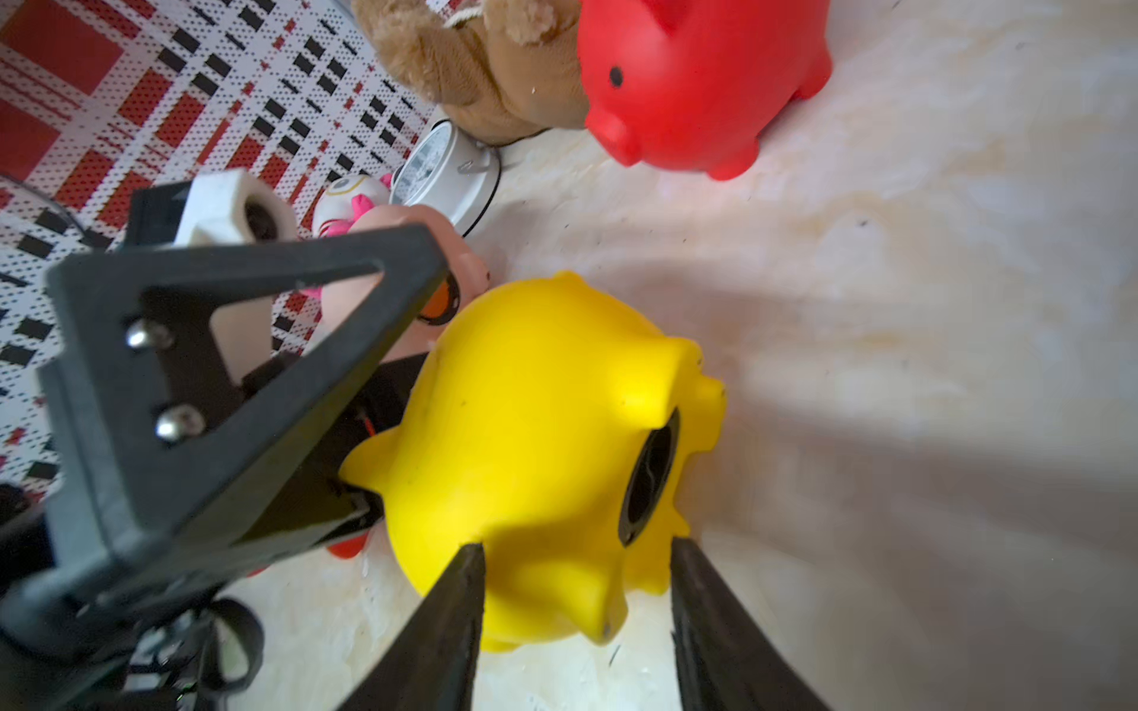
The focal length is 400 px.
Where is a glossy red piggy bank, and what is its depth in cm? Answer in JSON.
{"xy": [693, 70], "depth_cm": 16.2}
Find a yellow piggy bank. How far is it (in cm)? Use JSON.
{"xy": [563, 408], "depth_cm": 10.0}
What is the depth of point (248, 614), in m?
0.361
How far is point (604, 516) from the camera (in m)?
0.098
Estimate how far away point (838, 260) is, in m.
0.164
